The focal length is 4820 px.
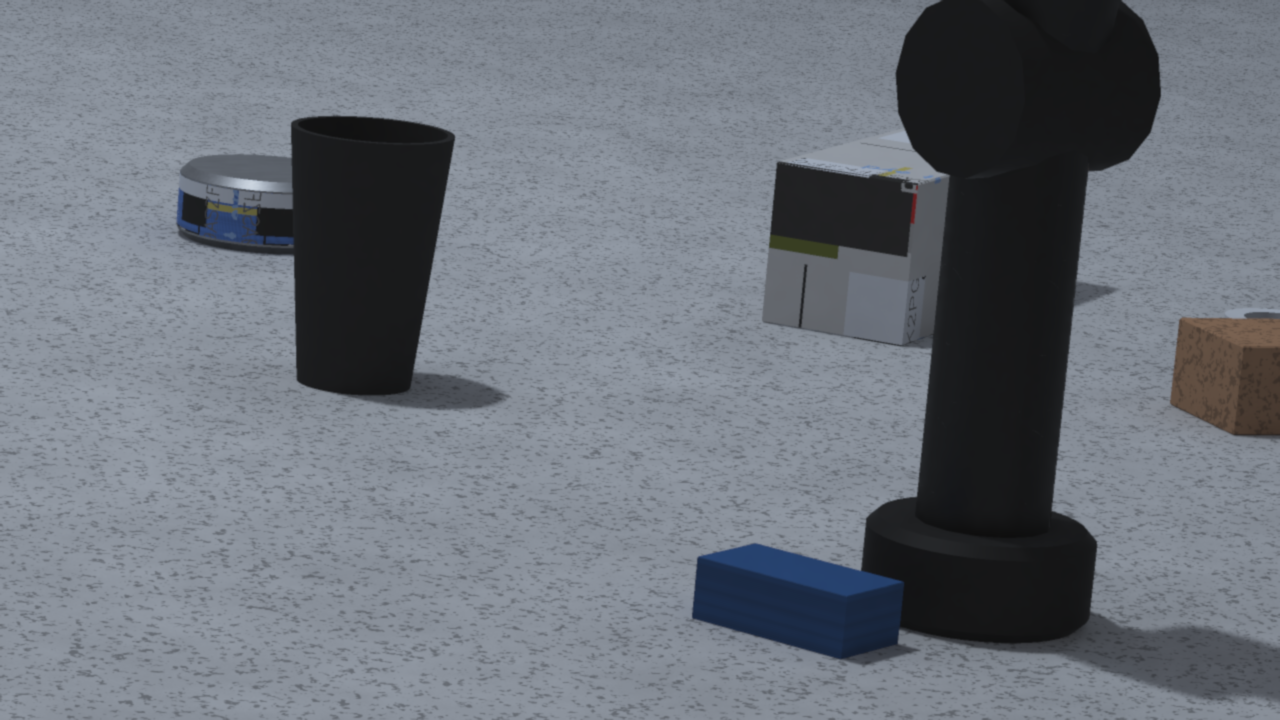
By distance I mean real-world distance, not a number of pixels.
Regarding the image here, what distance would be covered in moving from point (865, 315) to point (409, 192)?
0.311 metres

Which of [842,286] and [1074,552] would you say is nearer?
[1074,552]

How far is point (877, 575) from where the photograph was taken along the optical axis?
5.553 ft

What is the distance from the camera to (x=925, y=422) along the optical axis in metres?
1.726

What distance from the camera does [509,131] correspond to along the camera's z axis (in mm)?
2753

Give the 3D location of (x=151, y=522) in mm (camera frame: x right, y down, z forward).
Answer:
(-179, 60, 1770)

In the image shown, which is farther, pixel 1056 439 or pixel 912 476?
pixel 912 476

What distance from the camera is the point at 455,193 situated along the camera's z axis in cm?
253.1

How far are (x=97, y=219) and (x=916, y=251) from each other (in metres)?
0.419

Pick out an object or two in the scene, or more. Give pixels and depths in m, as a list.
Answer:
- block (798, 600): 1.672 m
- cup (364, 247): 2.000 m

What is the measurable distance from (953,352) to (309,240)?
0.394 meters

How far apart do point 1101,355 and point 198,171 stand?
0.443 m

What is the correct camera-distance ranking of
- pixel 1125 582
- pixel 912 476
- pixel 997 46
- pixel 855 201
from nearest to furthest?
pixel 997 46 → pixel 1125 582 → pixel 912 476 → pixel 855 201

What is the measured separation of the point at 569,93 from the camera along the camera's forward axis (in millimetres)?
2920

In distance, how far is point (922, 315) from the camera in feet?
7.362

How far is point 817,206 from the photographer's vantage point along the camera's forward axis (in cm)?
223.4

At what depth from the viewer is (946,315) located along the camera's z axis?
1.708 metres

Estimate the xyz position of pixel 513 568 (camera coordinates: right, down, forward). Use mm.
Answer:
(-46, 76, 1750)
